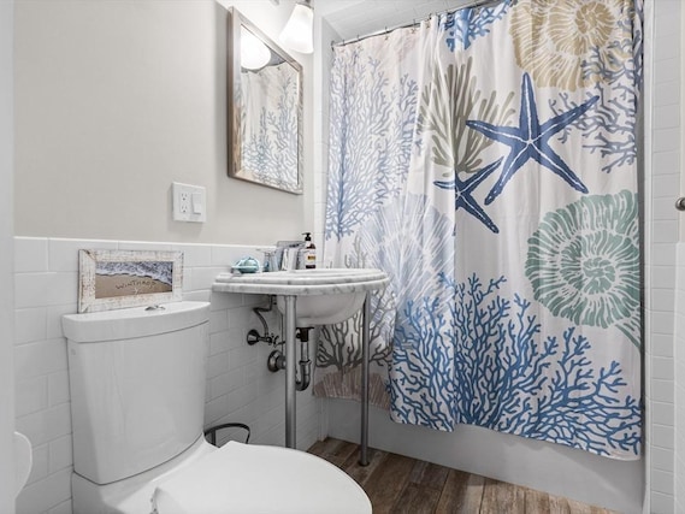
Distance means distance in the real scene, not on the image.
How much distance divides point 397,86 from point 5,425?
1832 mm

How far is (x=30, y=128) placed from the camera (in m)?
0.84

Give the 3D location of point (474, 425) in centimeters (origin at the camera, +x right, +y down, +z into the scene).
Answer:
(59, 74, 163)

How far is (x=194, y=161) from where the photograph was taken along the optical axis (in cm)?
123

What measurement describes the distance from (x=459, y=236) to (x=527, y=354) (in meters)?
0.57

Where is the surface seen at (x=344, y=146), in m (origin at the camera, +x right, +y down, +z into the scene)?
(0.01, -0.57, 1.89)

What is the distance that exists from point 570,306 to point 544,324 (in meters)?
0.12

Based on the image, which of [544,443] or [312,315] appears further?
[544,443]

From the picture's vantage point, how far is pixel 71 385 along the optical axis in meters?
0.87

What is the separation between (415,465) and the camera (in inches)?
67.0

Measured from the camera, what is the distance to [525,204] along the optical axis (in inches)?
60.3

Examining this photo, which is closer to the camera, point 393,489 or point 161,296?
point 161,296

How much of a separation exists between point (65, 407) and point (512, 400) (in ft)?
5.05

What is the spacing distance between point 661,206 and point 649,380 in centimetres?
63

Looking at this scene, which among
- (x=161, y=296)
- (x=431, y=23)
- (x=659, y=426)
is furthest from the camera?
(x=431, y=23)

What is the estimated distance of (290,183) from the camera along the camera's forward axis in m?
1.69

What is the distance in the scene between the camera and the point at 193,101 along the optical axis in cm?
123

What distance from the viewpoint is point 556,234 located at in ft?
4.88

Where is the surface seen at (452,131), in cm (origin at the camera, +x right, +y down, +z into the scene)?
(48, -55, 162)

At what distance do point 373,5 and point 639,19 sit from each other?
110cm

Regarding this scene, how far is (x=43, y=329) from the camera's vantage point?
84 centimetres

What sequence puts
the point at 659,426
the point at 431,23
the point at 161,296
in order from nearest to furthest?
1. the point at 161,296
2. the point at 659,426
3. the point at 431,23
